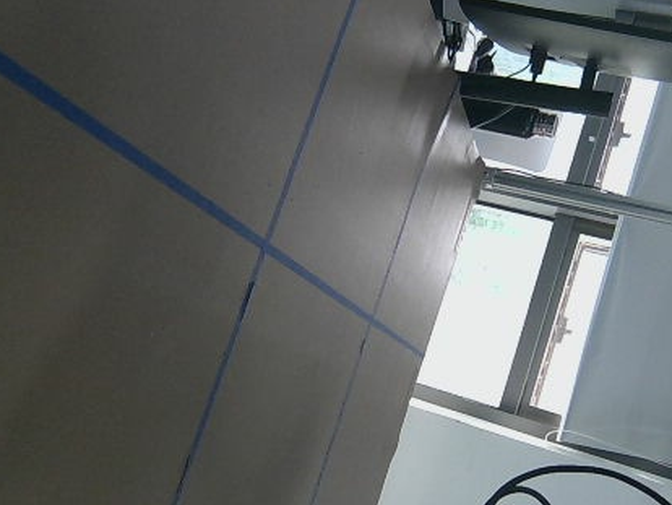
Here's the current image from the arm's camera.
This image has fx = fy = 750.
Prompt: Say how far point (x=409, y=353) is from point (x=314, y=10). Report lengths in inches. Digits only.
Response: 29.1

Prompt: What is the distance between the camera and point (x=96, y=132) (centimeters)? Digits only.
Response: 49.0

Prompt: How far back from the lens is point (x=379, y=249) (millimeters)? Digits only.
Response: 1028

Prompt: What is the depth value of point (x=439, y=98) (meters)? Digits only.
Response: 1.110

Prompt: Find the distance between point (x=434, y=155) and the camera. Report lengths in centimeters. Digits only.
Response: 115.0

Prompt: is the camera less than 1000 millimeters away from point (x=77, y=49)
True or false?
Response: true

